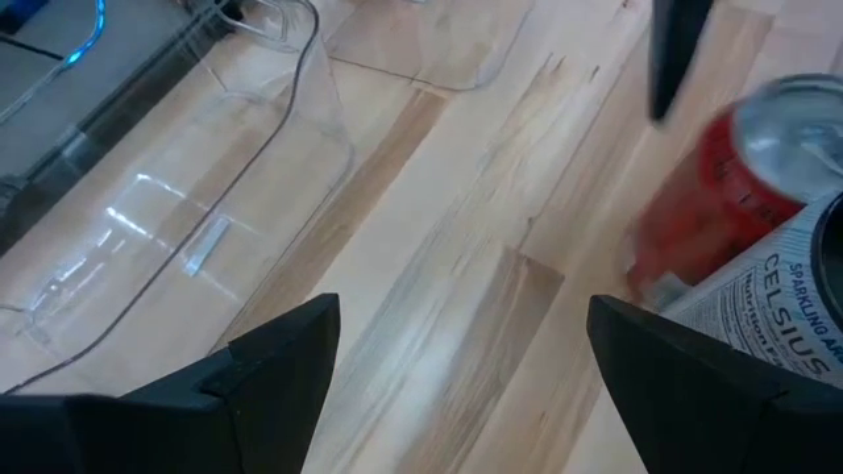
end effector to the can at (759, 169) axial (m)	0.04
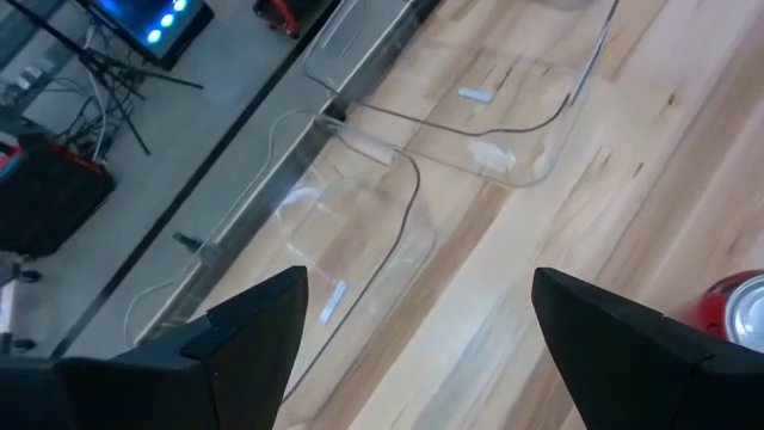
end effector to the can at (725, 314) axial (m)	0.06
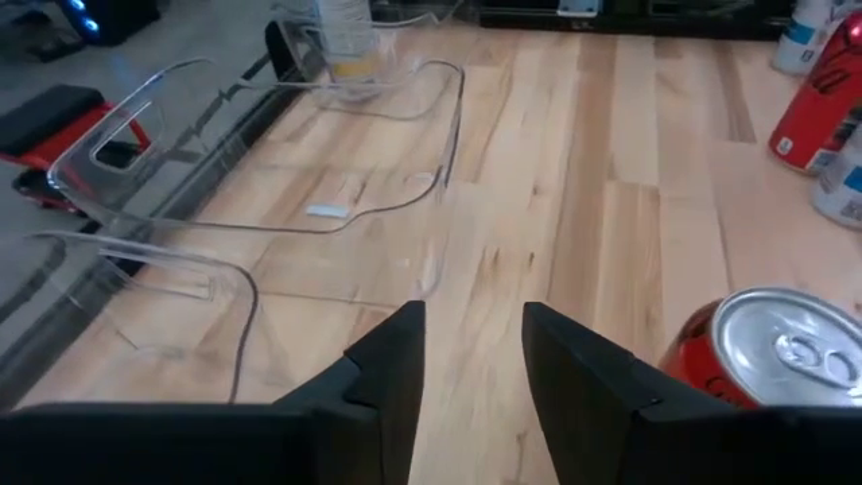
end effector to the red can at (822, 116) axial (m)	0.25
